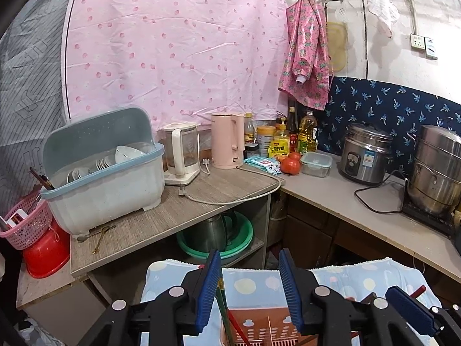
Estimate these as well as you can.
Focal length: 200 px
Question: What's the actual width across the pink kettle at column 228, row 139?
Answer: About 14.5 cm

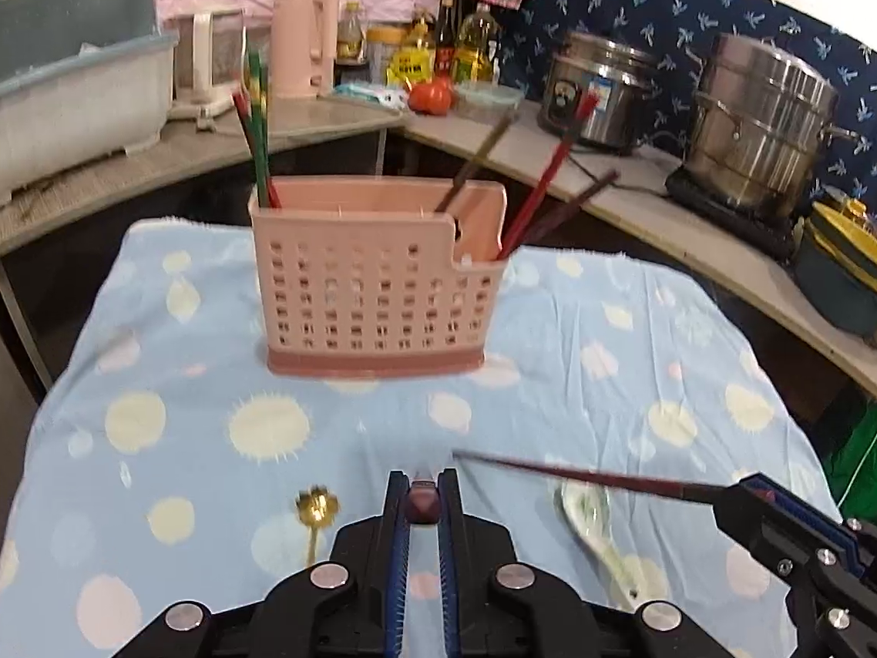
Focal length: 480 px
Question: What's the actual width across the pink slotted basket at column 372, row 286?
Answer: About 17.9 cm

